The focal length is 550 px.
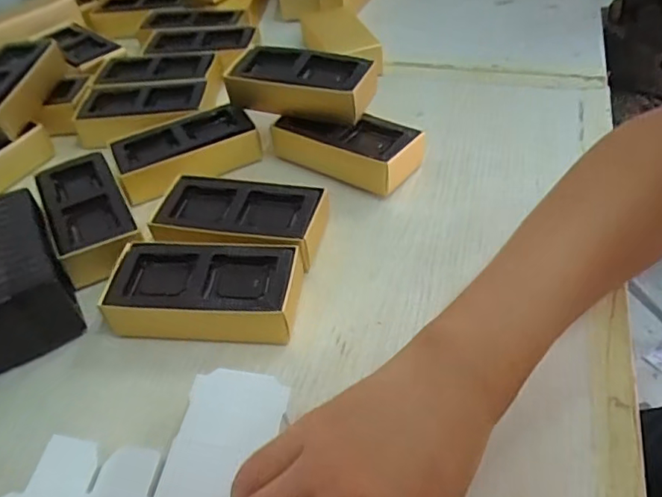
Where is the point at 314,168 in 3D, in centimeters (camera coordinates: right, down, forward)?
(-1.3, -6.6, 44.9)

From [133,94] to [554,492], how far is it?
0.461 metres

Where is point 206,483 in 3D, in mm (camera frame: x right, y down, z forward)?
(-59, 111, 261)

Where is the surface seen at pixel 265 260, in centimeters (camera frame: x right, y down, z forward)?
(-4.1, 0.8, 34.4)

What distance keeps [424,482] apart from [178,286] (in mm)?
200

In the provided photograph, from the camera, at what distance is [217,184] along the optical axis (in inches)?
15.90

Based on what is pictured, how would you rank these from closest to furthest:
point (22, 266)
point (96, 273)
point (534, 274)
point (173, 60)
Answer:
point (534, 274)
point (22, 266)
point (96, 273)
point (173, 60)

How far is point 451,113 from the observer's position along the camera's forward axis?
0.509 meters

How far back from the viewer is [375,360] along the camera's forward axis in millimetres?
322

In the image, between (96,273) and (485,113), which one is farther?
(485,113)

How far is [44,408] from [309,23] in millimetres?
453

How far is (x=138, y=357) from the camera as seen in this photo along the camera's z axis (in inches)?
13.25

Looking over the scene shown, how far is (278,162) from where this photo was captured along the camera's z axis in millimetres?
469

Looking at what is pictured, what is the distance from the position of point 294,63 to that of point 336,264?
0.189 meters

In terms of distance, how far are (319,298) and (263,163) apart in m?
0.160

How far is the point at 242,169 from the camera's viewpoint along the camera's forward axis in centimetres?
46.3

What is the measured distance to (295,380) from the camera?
317 millimetres

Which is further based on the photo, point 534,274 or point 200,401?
point 200,401

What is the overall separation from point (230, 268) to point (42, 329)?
0.387ft

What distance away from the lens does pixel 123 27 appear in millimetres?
659

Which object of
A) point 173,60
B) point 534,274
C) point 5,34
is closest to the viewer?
point 534,274

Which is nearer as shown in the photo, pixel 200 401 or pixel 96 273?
pixel 200 401

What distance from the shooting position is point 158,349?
1.114 feet
